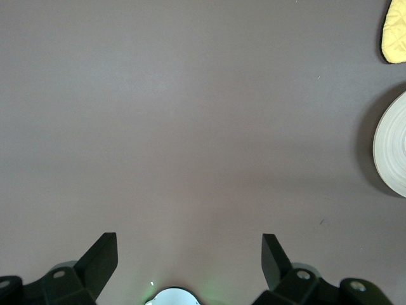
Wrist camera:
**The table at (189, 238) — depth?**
0.69 meters

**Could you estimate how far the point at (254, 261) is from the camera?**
0.70 meters

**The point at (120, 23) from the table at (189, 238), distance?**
0.59 meters

